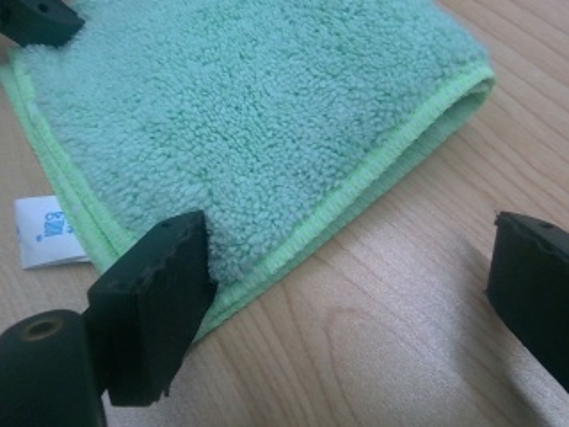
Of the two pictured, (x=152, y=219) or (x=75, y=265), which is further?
(x=75, y=265)

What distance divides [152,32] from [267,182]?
6.9 centimetres

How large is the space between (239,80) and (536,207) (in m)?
0.09

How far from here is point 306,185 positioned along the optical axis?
3.96 inches

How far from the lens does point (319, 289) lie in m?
0.10

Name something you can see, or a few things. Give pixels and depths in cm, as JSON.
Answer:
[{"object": "towel", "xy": [233, 114], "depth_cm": 10.0}, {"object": "label", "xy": [47, 232], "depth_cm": 10.8}]

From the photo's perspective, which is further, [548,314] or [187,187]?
[187,187]

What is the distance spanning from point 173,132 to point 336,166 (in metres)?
0.04

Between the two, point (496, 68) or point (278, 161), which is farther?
point (496, 68)

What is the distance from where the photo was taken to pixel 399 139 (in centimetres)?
9.7

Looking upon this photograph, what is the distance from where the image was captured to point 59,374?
52mm

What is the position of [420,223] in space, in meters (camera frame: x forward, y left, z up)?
(0.109, -0.039, -0.003)

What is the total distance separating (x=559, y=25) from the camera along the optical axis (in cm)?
13.7

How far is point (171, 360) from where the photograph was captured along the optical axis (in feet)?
0.23

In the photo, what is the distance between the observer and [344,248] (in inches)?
4.27

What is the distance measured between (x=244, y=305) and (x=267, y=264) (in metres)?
0.01

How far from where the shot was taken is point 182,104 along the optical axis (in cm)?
10.4

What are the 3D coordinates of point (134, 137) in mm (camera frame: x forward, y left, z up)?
(103, 39, 20)
